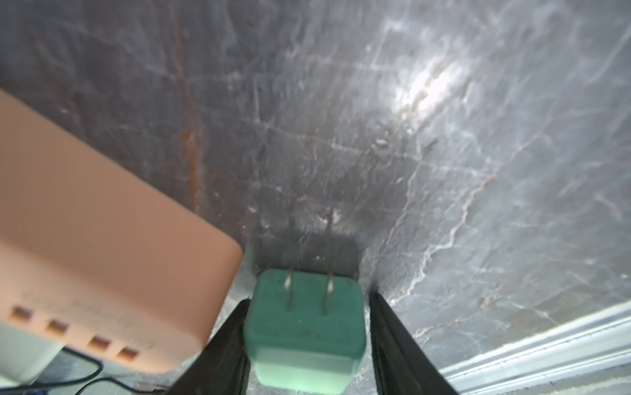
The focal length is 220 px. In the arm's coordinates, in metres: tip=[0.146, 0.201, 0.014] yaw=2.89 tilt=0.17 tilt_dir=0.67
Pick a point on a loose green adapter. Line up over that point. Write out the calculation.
Loose green adapter: at (304, 328)
Spot straight below the gripper: (311, 317)
Error right in the picture ≈ -0.002 m
Error up in the picture ≈ 0.019 m (measured in the arm's xy plane; from this camera angle, the point appears below the landing spot)
Picture right, in the arm's axes = (cos(yaw), sin(yaw)) = (cos(2.89), sin(2.89)) = (-0.969, 0.249)
Picture up, in the arm's axes = (-sin(yaw), cos(yaw)) = (-0.249, -0.969)
Move = error right × picture right + error up × picture up = -0.002 × (-0.969, 0.249) + 0.019 × (-0.249, -0.969) = (-0.003, -0.019) m
Target = tip + move = (0.146, 0.201) + (-0.003, -0.019) = (0.143, 0.182) m
Distance to move = √((-0.003)² + (-0.019)²) = 0.019 m
Lined up before moving (within 0.02 m)? 0.019 < 0.02, so yes
